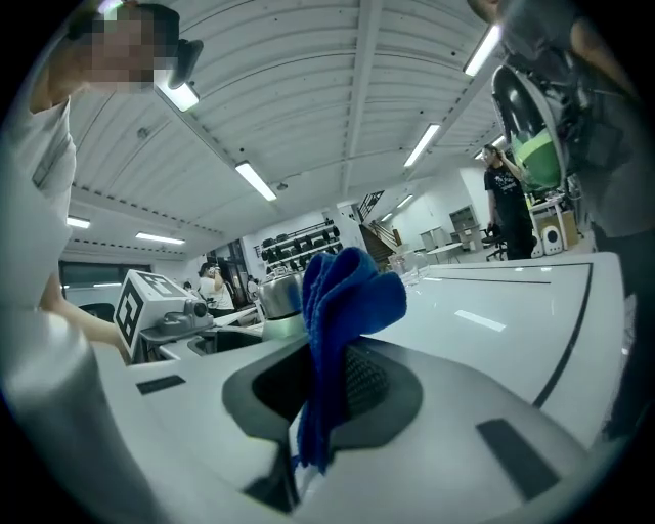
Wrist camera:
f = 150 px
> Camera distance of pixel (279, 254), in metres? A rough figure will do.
Looks like 3.58 m.
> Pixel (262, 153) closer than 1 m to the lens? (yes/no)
no
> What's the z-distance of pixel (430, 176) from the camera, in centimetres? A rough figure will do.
394 cm, roughly.
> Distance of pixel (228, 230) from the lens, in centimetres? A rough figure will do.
Approximately 395 cm.
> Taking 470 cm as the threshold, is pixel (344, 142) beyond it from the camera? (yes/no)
no
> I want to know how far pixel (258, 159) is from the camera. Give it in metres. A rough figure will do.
I'd estimate 2.03 m.
